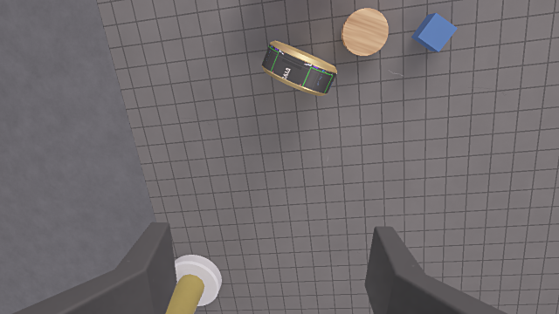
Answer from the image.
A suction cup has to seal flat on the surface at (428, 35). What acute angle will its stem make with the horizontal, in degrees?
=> 90°.
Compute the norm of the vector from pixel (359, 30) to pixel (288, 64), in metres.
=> 0.106 m.
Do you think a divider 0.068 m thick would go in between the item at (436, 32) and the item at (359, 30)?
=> No.
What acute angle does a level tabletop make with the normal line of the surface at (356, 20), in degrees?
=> 90°.
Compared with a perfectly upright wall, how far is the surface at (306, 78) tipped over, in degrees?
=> 74°.
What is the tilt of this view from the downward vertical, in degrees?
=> 20°.
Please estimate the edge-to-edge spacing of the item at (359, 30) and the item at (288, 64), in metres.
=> 0.026 m.
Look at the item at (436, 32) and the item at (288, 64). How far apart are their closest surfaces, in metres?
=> 0.098 m.
